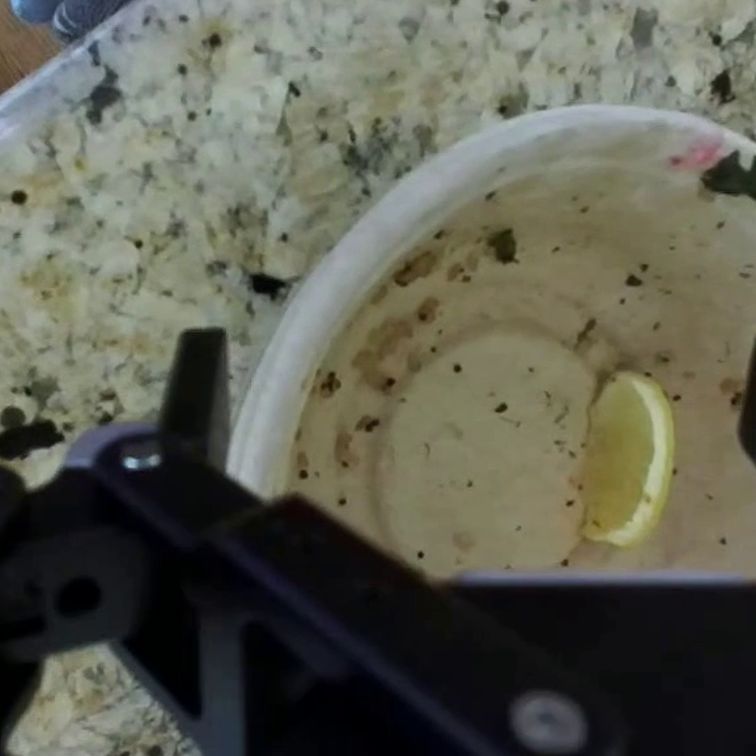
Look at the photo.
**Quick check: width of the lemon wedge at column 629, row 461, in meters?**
approximately 0.026 m

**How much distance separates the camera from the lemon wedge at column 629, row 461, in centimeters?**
approximately 28.8 cm

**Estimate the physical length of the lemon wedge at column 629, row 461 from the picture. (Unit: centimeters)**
approximately 5.4 cm

